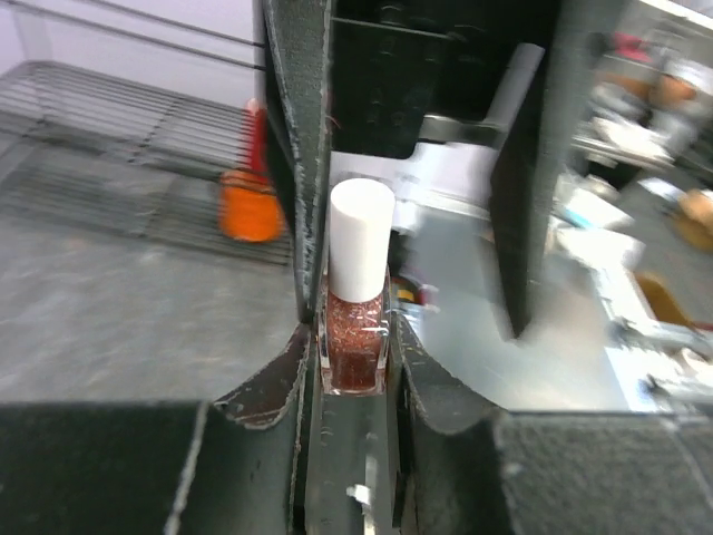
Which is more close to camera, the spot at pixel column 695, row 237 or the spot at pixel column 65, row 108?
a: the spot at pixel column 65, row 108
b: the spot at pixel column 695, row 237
a
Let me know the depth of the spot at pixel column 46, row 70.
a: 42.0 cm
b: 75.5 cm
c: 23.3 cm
b
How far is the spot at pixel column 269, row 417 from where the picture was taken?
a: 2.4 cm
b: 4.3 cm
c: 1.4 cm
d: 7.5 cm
d
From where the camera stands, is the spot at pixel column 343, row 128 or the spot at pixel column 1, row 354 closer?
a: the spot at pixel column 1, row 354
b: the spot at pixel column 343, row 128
b
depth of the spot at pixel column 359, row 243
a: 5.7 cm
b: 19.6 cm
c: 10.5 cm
c
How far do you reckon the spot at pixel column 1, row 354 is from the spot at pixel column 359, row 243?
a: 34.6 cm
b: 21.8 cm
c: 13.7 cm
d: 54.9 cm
d
